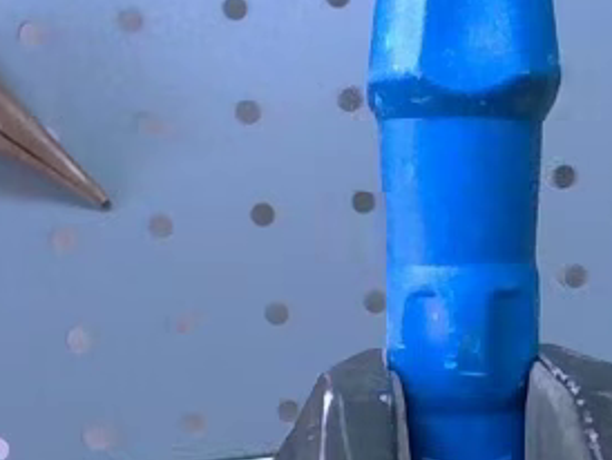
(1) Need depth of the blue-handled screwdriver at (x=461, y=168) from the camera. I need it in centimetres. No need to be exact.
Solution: 9 centimetres from the camera.
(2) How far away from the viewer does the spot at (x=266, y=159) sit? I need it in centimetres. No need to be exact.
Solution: About 21 centimetres.
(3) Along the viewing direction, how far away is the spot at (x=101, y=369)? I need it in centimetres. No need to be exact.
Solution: 22 centimetres.
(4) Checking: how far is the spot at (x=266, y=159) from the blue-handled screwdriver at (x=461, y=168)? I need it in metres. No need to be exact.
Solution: I get 0.12 metres.
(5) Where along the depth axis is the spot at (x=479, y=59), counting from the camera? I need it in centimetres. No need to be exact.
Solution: About 9 centimetres.
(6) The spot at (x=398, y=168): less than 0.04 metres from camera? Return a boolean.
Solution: False
